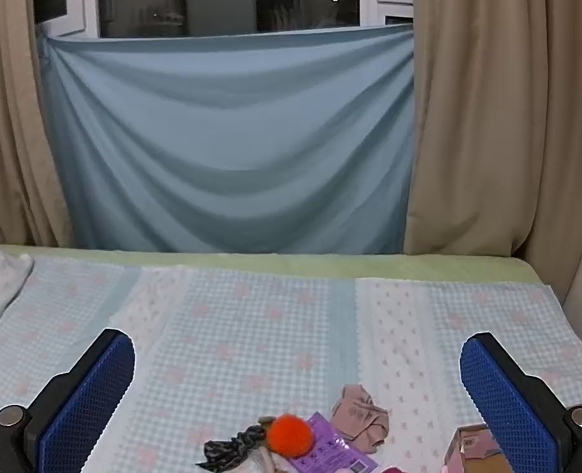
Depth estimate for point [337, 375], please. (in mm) 745 mm.
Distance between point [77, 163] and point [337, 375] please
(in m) 1.029 m.
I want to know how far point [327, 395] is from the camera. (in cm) 70.2 cm.
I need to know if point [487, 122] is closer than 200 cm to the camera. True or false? True.
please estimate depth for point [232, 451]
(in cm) 58.0 cm.
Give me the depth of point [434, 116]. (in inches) 33.5 in.
